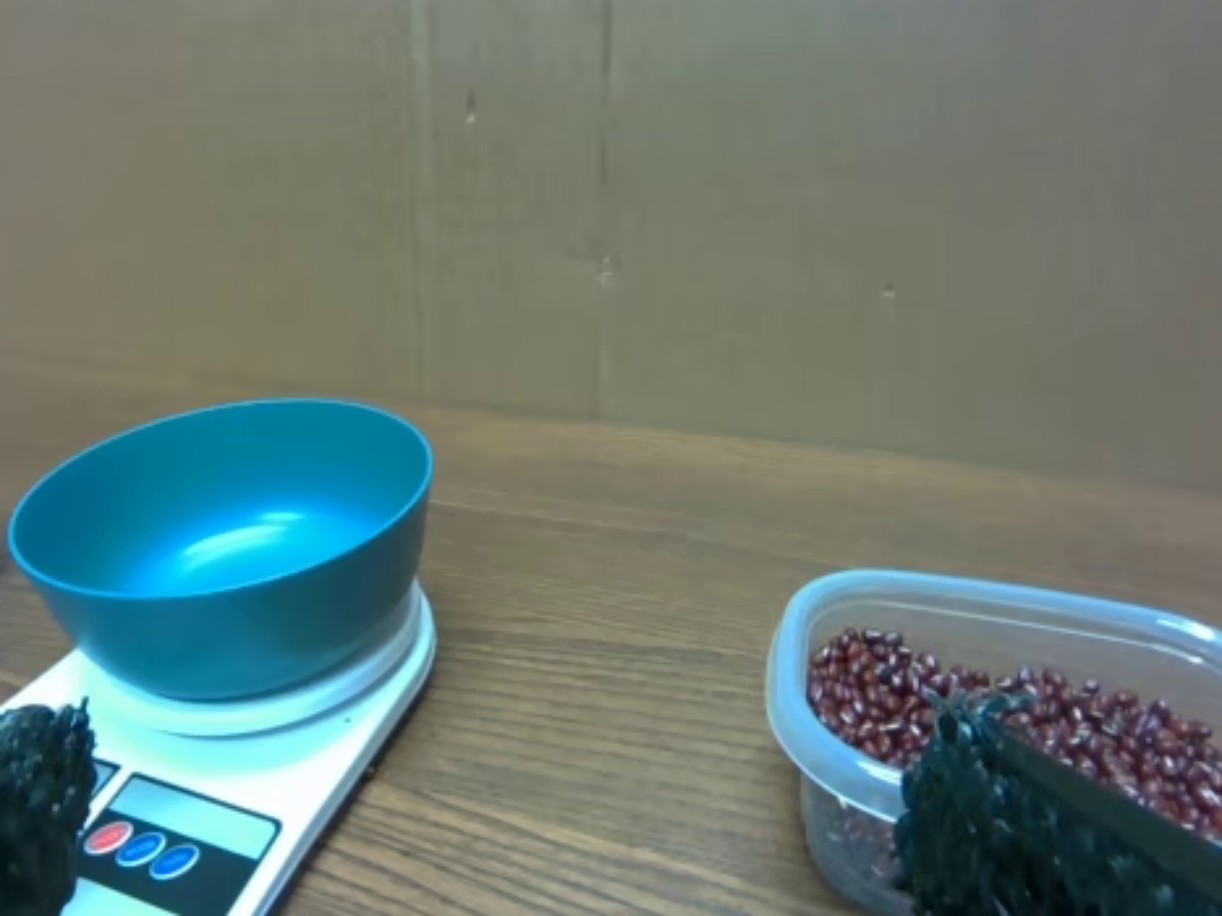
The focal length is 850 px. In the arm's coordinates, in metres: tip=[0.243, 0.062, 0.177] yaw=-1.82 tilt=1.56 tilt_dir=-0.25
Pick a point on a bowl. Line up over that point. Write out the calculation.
Bowl: at (213, 540)
Where the gripper would land: below the image
Gap right in the image ≈ -0.153 m
Gap up in the image ≈ 0.285 m
Image right, in the arm's axes = (cos(yaw), sin(yaw)) = (cos(-1.82), sin(-1.82)) = (-0.247, -0.969)
Image up, in the arm's axes = (-sin(yaw), cos(yaw)) = (0.969, -0.247)
Move = gap right × image right + gap up × image up = -0.153 × (-0.247, -0.969) + 0.285 × (0.969, -0.247) = (0.314, 0.078) m
Target = tip + move = (0.243, 0.062) + (0.314, 0.078) = (0.557, 0.140) m
Distance to move = √(0.314² + 0.078²) = 0.324 m
Lined up before moving (within 0.02 m)? 0.324 ≥ 0.02, so no
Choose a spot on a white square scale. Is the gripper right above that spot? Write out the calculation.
White square scale: at (223, 775)
Where the gripper would land: below the image
Gap right in the image ≈ -0.110 m
Gap up in the image ≈ 0.157 m
Image right, in the arm's axes = (cos(yaw), sin(yaw)) = (cos(-1.82), sin(-1.82)) = (-0.247, -0.969)
Image up, in the arm's axes = (-sin(yaw), cos(yaw)) = (0.969, -0.247)
Move = gap right × image right + gap up × image up = -0.110 × (-0.247, -0.969) + 0.157 × (0.969, -0.247) = (0.179, 0.068) m
Target = tip + move = (0.243, 0.062) + (0.179, 0.068) = (0.422, 0.130) m
Distance to move = √(0.179² + 0.068²) = 0.191 m
Lined up (within 0.02 m)? 0.191 ≥ 0.02, so no
